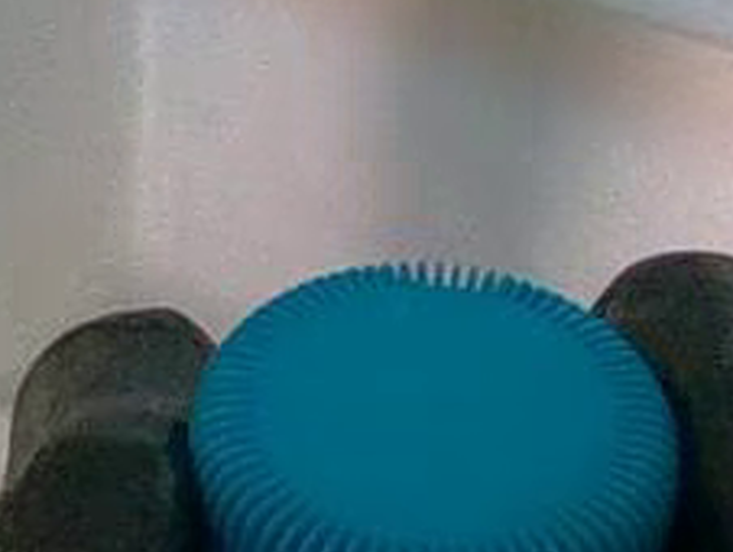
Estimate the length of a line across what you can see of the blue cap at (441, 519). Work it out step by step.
True size ~ 2.6 cm
Edge pixels: (212, 519), (666, 519)
Size in pixels = 666 - 212 = 454 px
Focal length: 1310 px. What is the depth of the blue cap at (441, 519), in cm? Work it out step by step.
Depth = focal length * true size / size in pixels = 1310 * 2.6 / 454 = 7.5 cm
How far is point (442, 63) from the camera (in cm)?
38.6
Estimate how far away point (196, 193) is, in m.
0.47
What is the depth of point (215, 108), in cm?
44.9
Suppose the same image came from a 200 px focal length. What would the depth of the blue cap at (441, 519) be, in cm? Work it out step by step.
Depth = focal length * true size / size in pixels = 200 * 2.6 / 454 = 1.1 cm
